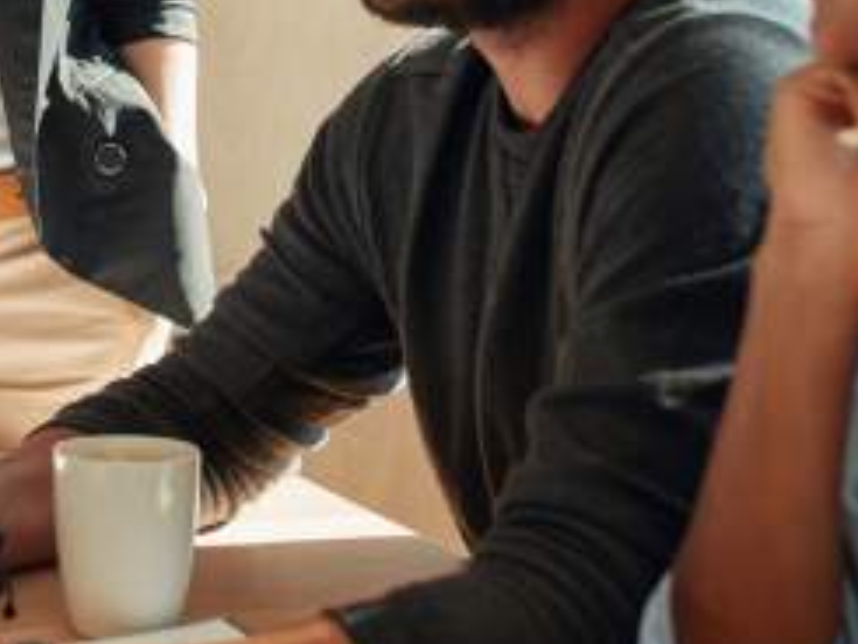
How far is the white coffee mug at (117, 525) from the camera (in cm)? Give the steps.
Opposite edges: (126, 435), (126, 638)
Real size: about 11.1 cm
Apparent size = 638 - 435 = 203 px
Focal length: about 2530 px
Depth = focal length * real size / apparent size = 2530 * 11.1 / 203 = 138.3 cm
